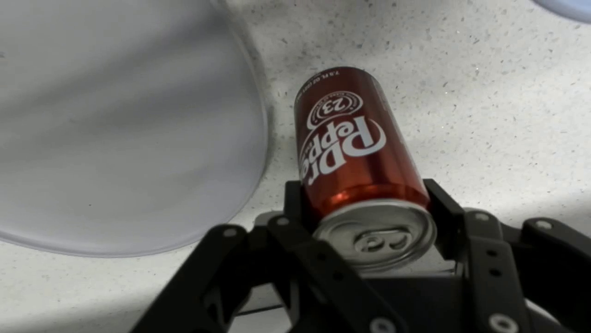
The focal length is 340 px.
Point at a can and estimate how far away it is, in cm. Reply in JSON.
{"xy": [362, 181], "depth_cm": 13.0}
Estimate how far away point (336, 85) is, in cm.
17.9
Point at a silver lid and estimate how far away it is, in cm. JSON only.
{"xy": [380, 231], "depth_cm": 13.7}
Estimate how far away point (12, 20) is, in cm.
17.5
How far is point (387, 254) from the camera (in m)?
0.147
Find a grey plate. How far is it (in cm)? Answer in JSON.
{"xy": [134, 119], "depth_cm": 21.8}
